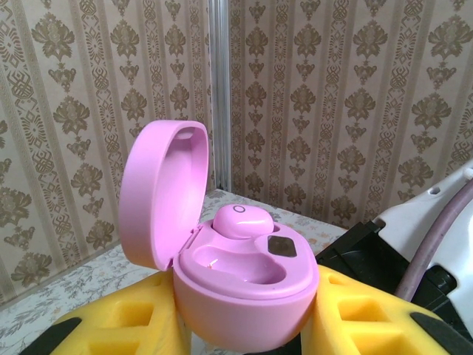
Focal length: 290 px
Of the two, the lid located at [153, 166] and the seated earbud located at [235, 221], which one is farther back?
the seated earbud
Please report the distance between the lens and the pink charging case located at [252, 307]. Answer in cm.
6.0cm
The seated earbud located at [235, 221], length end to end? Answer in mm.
20mm
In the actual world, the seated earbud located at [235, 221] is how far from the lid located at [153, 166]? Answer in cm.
4.1cm
